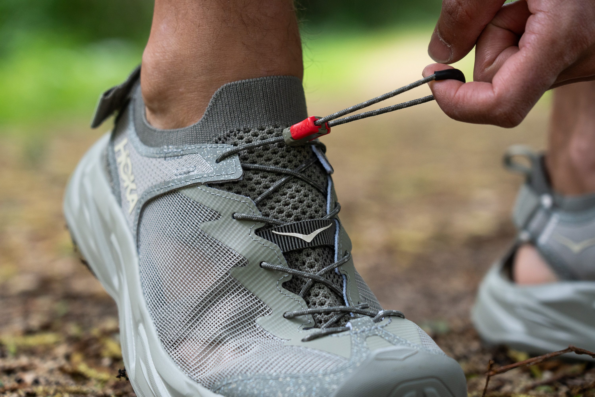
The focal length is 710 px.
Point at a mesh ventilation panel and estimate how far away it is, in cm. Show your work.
Location: (287, 204)
Edge pixels: (253, 129), (341, 324)
Size in pixels = √((341 − 253)² + (324 − 129)²) = 214 px
Actual size ≈ 11.4 cm
Depth = focal length × actual size ÷ size in pixels = 710 × 11.4 ÷ 214 = 37.8 cm
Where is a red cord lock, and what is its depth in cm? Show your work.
Location: (304, 131)
Edge pixels: (284, 137), (328, 125)
Size in pixels = √((328 − 284)² + (137 − 125)²) = 46 px
Actual size ≈ 2.4 cm
Depth = focal length × actual size ÷ size in pixels = 710 × 2.4 ÷ 46 = 37.0 cm
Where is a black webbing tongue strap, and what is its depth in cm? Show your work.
Location: (301, 234)
Edge pixels: (257, 234), (334, 231)
Size in pixels = √((334 − 257)² + (234 − 231)²) = 77 px
Actual size ≈ 4.0 cm
Depth = focal length × actual size ÷ size in pixels = 710 × 4.0 ÷ 77 = 36.9 cm
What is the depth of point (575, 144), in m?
0.530
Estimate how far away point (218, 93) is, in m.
0.380
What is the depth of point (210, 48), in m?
0.376
